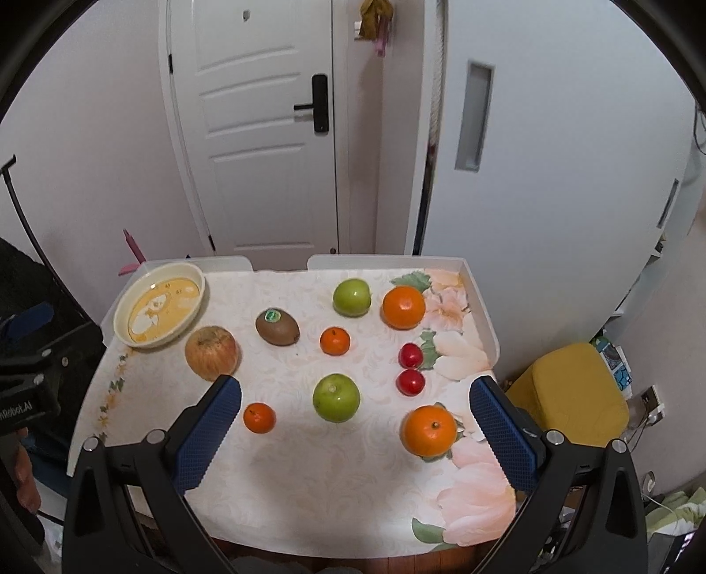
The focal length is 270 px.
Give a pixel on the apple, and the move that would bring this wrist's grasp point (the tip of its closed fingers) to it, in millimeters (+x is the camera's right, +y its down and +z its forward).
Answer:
(210,353), offset (-169, 25, 155)

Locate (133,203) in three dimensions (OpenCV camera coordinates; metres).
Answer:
(-0.900, -0.400, 0.785)

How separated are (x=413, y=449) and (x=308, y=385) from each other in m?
0.149

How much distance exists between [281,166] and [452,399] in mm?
1194

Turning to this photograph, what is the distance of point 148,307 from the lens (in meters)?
0.400

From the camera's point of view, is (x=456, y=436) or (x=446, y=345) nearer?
(x=456, y=436)

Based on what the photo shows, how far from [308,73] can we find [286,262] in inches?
40.90

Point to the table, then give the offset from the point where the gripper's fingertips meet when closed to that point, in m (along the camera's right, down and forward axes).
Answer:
(308, 485), offset (-0.048, 0.159, 0.106)

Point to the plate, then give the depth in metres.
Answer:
(132, 309), 0.391 metres

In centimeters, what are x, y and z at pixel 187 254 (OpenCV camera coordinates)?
(-89.3, -24.9, 124.8)

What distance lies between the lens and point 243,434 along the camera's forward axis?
27.2 cm

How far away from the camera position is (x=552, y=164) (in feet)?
1.190

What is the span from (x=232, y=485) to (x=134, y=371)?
0.249 metres

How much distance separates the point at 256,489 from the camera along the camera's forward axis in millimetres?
227

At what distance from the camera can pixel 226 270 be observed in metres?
0.460

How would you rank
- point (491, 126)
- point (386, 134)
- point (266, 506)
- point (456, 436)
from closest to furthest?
1. point (266, 506)
2. point (456, 436)
3. point (491, 126)
4. point (386, 134)

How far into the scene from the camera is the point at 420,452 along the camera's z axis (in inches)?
9.48

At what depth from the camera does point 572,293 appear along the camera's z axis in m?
0.620

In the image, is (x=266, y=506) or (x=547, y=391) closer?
(x=266, y=506)

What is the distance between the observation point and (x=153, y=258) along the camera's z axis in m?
0.973
